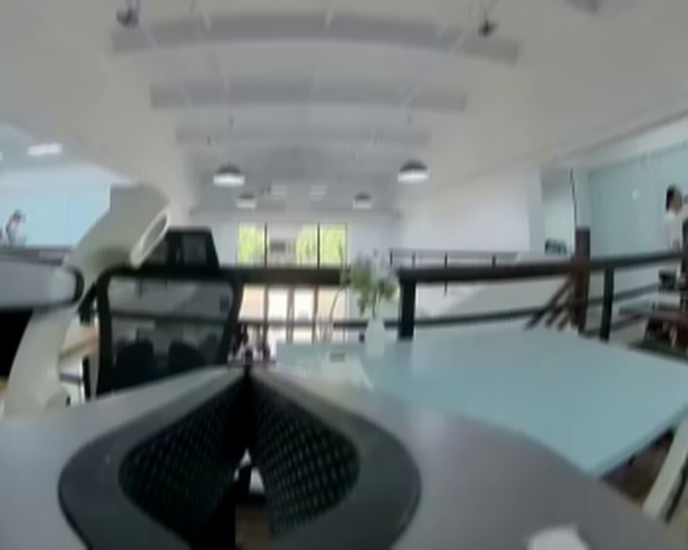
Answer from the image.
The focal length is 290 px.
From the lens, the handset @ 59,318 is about 0.14 meters away.
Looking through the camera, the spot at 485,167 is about 4.50 meters away.
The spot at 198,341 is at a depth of 0.89 meters.
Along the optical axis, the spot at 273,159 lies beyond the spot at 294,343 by 4.69 meters.
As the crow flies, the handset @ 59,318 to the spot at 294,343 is 0.94 meters.
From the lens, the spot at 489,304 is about 2.91 meters away.
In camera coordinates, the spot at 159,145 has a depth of 4.11 meters.
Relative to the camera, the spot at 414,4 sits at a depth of 2.52 meters.
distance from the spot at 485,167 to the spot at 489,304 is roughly 2.61 meters
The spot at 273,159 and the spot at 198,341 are 5.60 meters apart.
